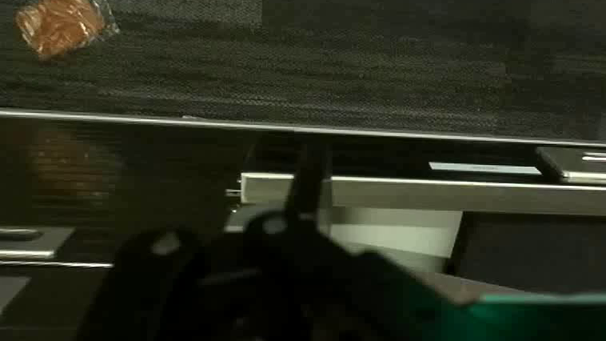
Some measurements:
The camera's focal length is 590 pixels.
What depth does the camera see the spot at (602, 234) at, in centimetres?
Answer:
37.2 cm
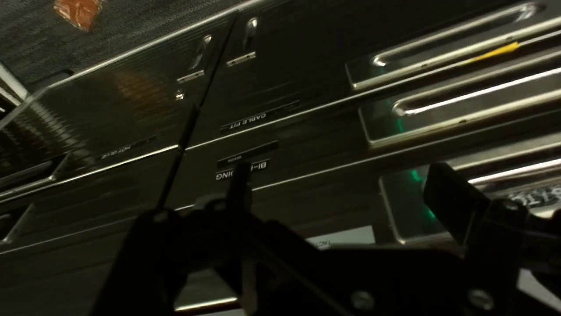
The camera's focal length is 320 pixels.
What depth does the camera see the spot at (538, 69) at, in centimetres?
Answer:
24.6 cm
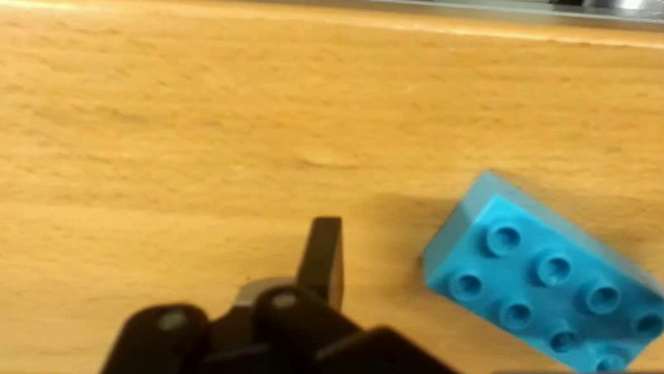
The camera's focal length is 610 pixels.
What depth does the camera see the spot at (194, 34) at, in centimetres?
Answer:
16.0 cm
